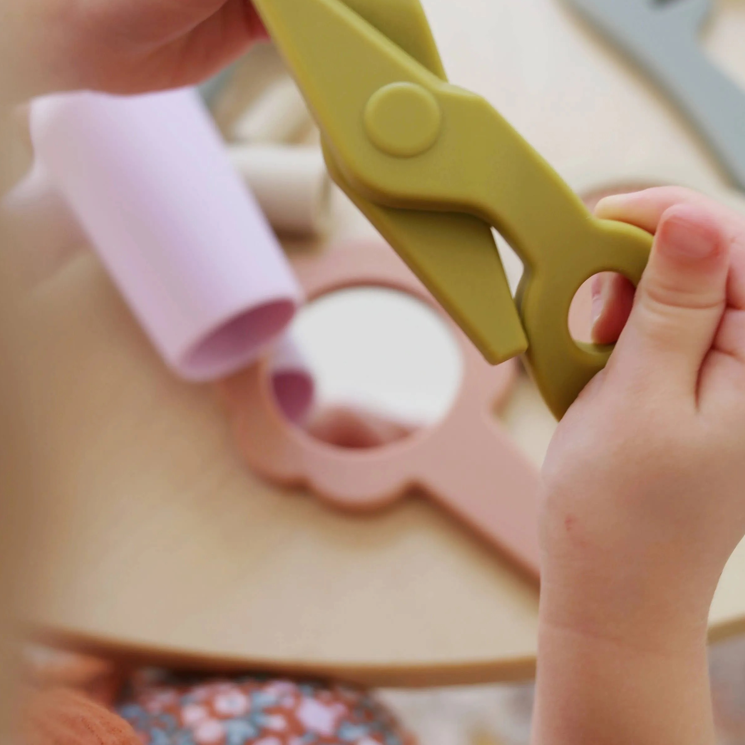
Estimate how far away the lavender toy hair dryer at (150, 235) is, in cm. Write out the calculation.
Edges: (86, 91), (237, 371)
Actual size ≈ 11.9 cm
Size in pixels = √((237 - 86)² + (371 - 91)²) = 318 px
Focal length ≈ 1140 px
Depth = focal length × actual size / size in pixels = 1140 × 11.9 / 318 = 42.7 cm
